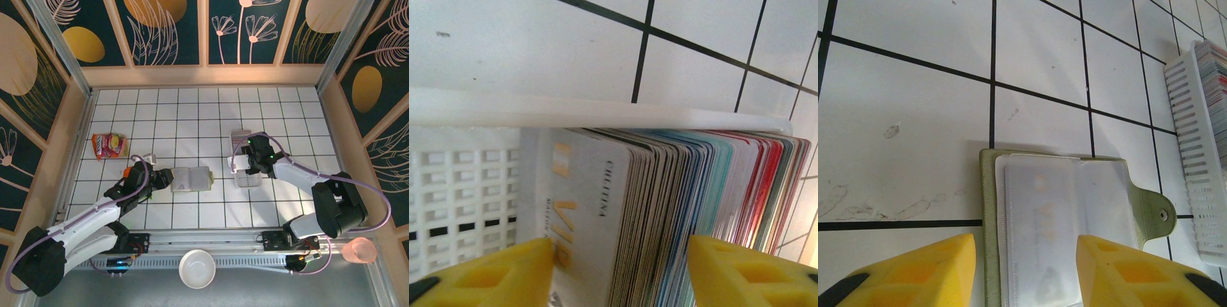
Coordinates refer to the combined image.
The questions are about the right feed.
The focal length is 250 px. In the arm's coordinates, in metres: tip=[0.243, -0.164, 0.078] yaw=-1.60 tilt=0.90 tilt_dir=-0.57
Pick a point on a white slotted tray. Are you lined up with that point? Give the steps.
White slotted tray: at (1195, 166)
Where the gripper would land, going straight down: (960, 239)
Gap right in the picture ≈ 0.261 m
Gap up in the picture ≈ 0.071 m
Picture right, in the arm's axes = (cos(yaw), sin(yaw)) = (cos(-1.60), sin(-1.60)) = (-0.029, -1.000)
Picture up, in the arm's axes = (-sin(yaw), cos(yaw)) = (1.000, -0.029)
Move = gap right × picture right + gap up × picture up = 0.261 × (-0.029, -1.000) + 0.071 × (1.000, -0.029) = (0.063, -0.263) m
Goal = tip + move = (0.243, -0.164) + (0.063, -0.263) = (0.306, -0.427) m
Distance to move = √(0.063² + (-0.263)²) = 0.270 m
Lined up (within 0.02 m)? 0.270 ≥ 0.02, so no
